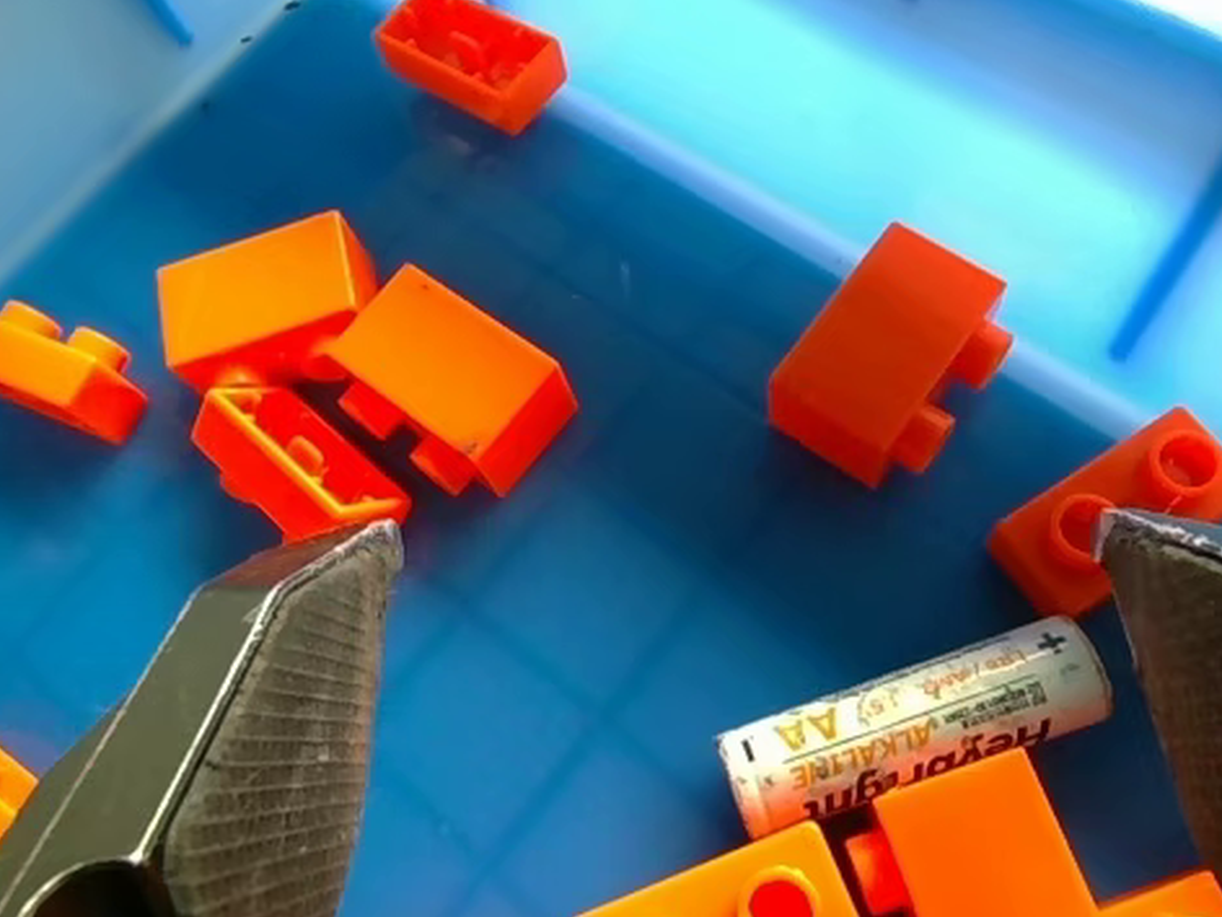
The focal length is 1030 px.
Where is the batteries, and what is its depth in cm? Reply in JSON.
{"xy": [915, 713], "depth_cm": 12.7}
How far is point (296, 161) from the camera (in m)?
0.187
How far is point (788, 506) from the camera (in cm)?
14.8
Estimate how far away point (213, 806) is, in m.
0.061
